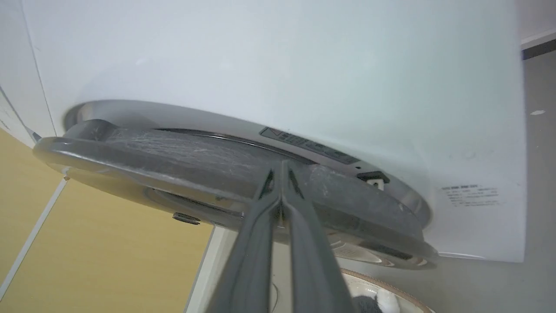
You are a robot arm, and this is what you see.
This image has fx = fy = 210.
The distance from the camera to point column 387, row 277 exceeds that to point column 477, row 299 by 0.11 metres.
The real-world distance between point column 387, row 277 and point column 453, row 276 is approximately 0.14 metres.
Point column 495, row 266 is at a depth of 0.42 metres.
The distance from the camera to point column 363, row 285 is 0.51 metres.
Judging by eye, point column 434, row 288 is 0.47 metres from the camera.
